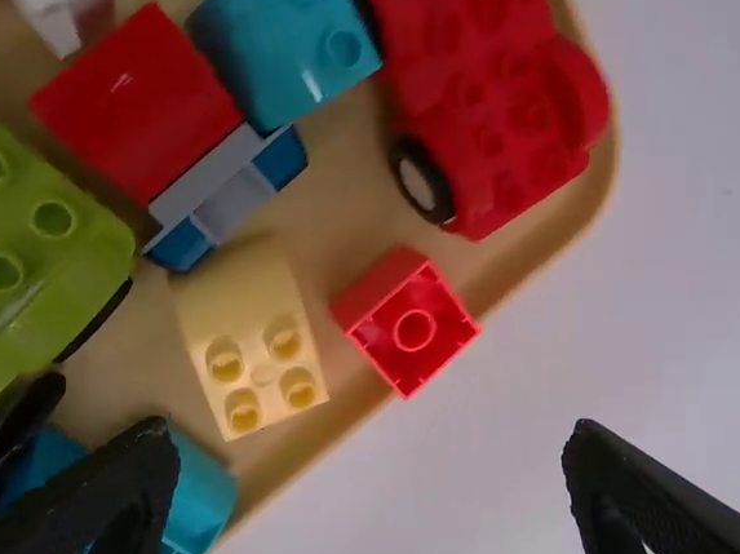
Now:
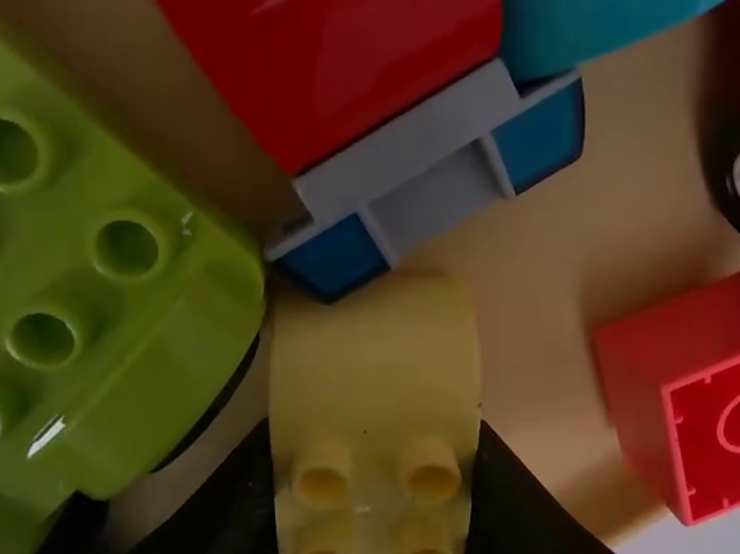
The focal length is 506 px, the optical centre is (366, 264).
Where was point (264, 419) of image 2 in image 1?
on the gripper
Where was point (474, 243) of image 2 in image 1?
[262, 224]
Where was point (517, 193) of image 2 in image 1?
[277, 191]
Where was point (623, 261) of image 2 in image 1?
[356, 231]
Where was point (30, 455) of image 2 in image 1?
out of view
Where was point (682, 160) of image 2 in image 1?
[379, 170]
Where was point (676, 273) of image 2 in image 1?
[389, 237]
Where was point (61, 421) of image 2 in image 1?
[6, 325]
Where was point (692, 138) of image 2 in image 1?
[383, 158]
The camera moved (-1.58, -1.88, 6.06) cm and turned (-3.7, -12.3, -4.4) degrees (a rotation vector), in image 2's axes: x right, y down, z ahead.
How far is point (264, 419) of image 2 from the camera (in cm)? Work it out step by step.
In image 1: it moves with the camera, so can't triangulate
Depth by eye ≈ 9.0 cm
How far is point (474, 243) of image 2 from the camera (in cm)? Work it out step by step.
In image 1: (262, 224)
Lens distortion: small
Without the rotation = (262, 224) rotated by (3.7, 12.3, 4.4) degrees = (376, 188)
Shift in x = 376 - 474 = -98 px
Pixels from centre = 376 - 366 = 10 px
Depth = (focal length · move right - pixels from centre · move ahead) / shift = (506 · (-1.58) - 10 · 6.06) / (-98) = (-799.48 - 60.6) / (-98) = -860.08 / (-98) = 8.8 cm
